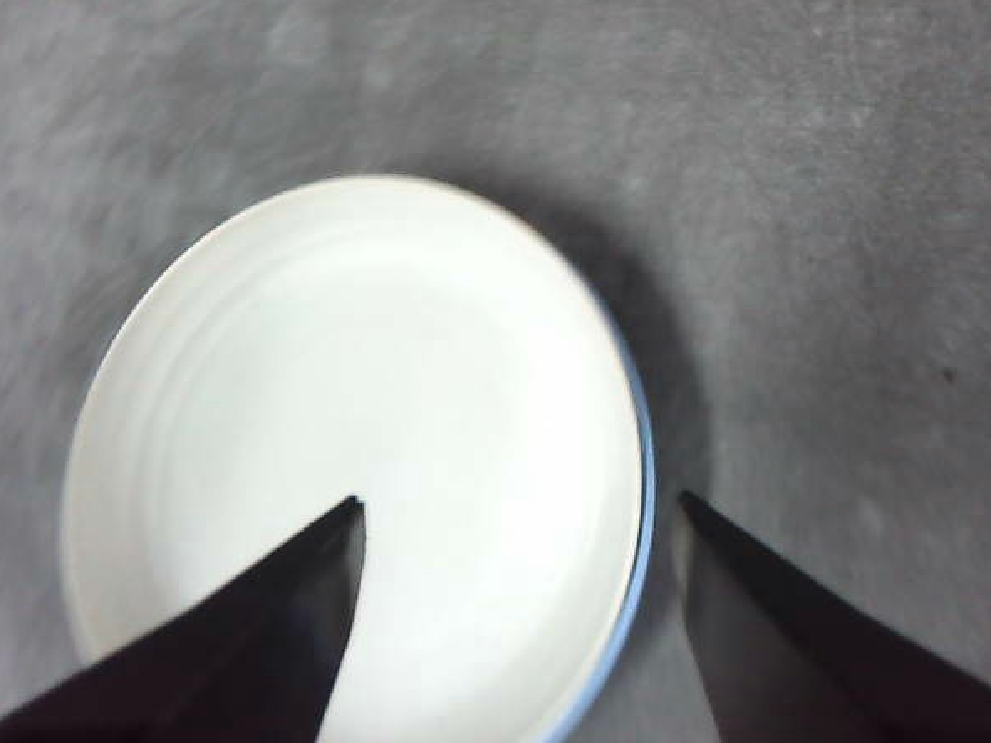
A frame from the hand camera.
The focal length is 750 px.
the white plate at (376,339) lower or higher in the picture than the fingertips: Higher.
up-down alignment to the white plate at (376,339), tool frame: Down by 2.6 centimeters.
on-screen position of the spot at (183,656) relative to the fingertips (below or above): Below.
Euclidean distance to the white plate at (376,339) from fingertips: 15.9 centimeters.
